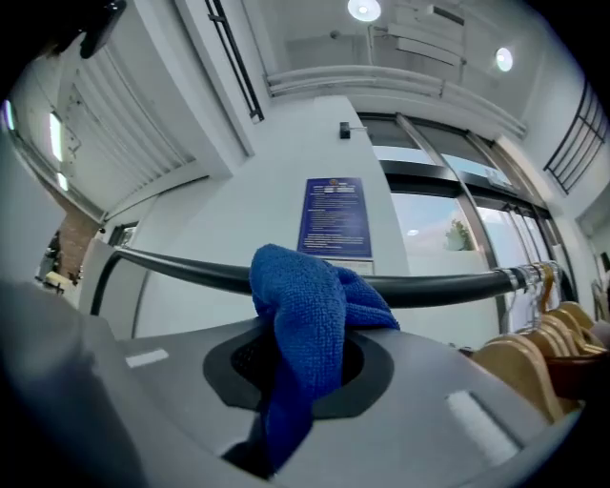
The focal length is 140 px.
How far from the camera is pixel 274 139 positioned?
1155 mm

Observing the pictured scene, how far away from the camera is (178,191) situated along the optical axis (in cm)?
115.6

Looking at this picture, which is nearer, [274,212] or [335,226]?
[335,226]

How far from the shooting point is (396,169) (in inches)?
40.84

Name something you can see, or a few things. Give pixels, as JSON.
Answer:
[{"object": "blue cloth", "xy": [308, 306]}]

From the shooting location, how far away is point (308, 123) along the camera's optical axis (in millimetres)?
1222

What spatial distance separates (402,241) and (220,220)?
0.947m

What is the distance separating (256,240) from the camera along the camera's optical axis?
2.184 feet

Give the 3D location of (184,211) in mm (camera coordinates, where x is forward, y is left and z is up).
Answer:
(948, 964, 249)

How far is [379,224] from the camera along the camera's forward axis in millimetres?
565

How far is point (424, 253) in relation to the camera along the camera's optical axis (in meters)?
0.824

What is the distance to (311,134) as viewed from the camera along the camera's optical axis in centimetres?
106.6

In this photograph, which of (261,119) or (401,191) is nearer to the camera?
(401,191)

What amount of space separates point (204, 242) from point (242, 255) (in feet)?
1.020

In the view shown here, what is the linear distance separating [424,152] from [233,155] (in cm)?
212.4

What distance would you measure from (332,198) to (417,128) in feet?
7.281

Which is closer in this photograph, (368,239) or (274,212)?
(368,239)

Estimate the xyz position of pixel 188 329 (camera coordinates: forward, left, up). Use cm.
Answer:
(51.5, 55.6, -41.8)
